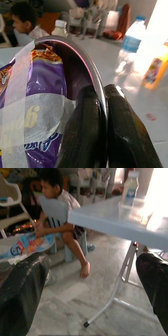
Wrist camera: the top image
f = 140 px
Question: Camera distance of the purple snack packet seen at (43, 90)?
Answer: Approximately 4.3 inches.

Question: Work out how far the spot at (56, 33) is from the camera's viewpoint.
Answer: Approximately 21.3 inches.

Question: Find out if the spot at (154, 65) is farther than 14 inches from the camera
Answer: Yes.

Question: What's the depth of the spot at (51, 37) in this frame?
Answer: Approximately 5.1 inches.

Question: Find the depth of the spot at (31, 52).
Answer: Approximately 5.1 inches.

Question: distance the purple snack packet seen at (43, 90) and the spot at (31, 52)
Answer: Approximately 1.7 inches.

